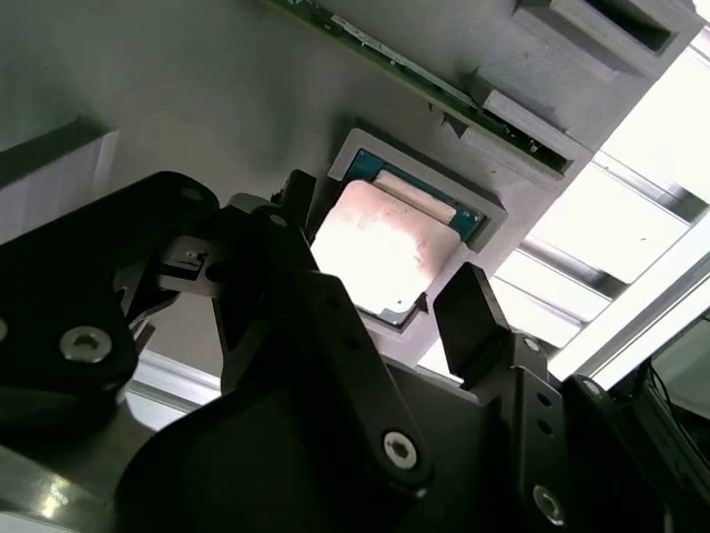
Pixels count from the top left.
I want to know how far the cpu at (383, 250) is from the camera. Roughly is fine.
From the lens, the cpu at (383, 250) is about 15 cm away.
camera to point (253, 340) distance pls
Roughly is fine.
The estimated depth of point (253, 340) from the camera is 10 cm.
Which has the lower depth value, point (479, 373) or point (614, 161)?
For point (479, 373) versus point (614, 161), closer to the camera is point (479, 373).
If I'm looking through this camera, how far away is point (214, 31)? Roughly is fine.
Point (214, 31) has a depth from the camera of 13 cm.
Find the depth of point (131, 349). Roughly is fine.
The distance from the camera to point (131, 349) is 7 cm.
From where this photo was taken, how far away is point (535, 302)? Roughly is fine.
The depth of point (535, 302) is 18 cm.
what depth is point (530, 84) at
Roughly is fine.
The depth at point (530, 84) is 13 cm.
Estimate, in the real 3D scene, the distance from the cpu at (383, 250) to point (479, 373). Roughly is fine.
Straight-line distance, the cpu at (383, 250) to point (479, 373): 5 cm.
